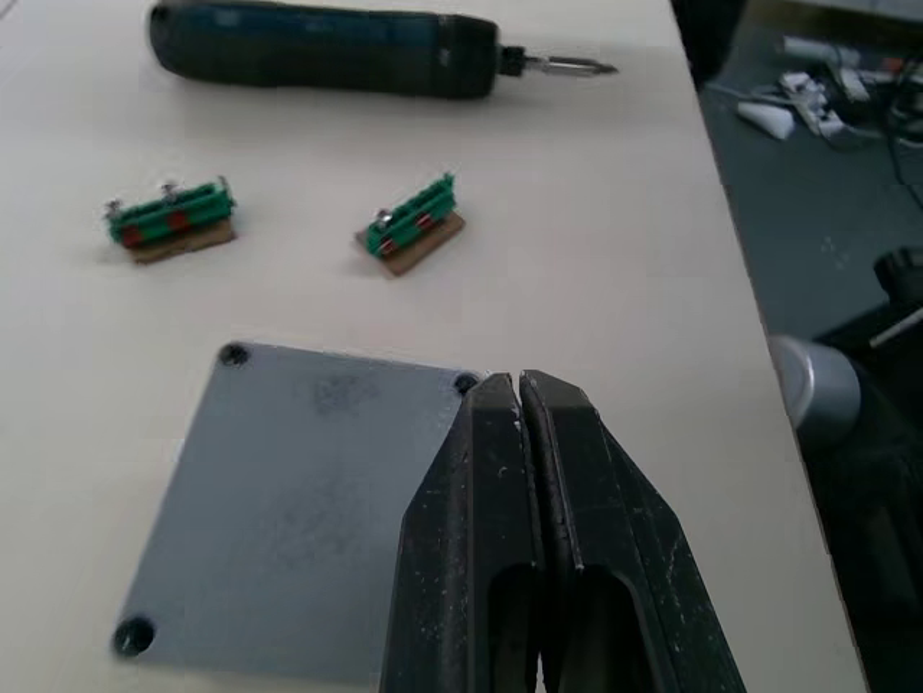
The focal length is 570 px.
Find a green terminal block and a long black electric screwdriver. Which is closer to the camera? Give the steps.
Green terminal block: at (398, 227), depth ≈ 22.0 cm
Long black electric screwdriver: at (440, 64), depth ≈ 26.5 cm
Compare the depths: 22.0 < 26.5
Closer: green terminal block
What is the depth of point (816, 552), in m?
0.177
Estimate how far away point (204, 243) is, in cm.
22.3
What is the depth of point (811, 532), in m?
0.181
